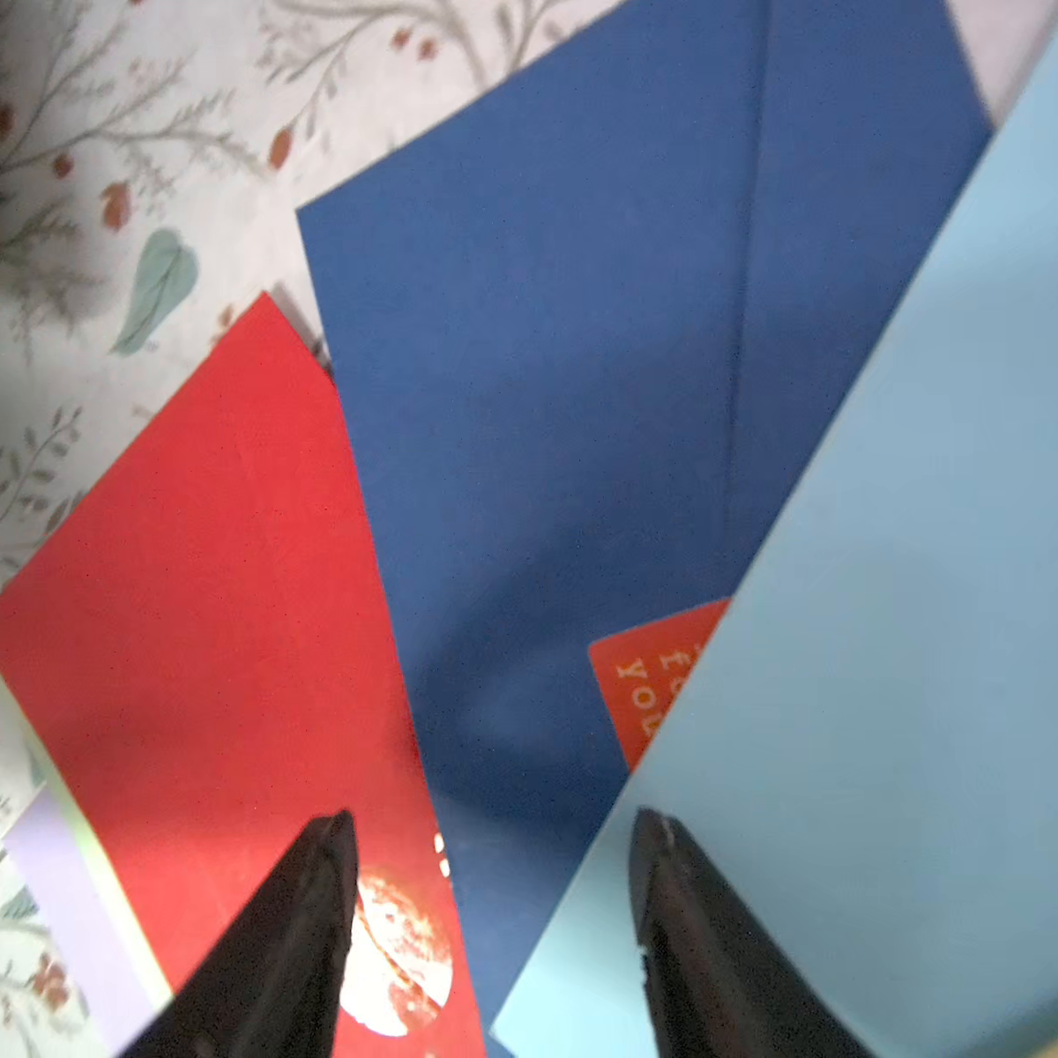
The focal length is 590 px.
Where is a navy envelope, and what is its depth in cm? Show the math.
Pixel: (566, 368)
Opposite edges: (316, 290), (762, 542)
Span in pixels = √((762 - 316)² + (542 - 290)²) = 512 px
Actual span ≈ 9.4 cm
Distance = focal length × actual span / span in pixels = 590 × 9.4 / 512 = 10.8 cm
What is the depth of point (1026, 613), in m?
0.08
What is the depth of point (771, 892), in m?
0.09
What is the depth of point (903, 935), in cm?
8.7
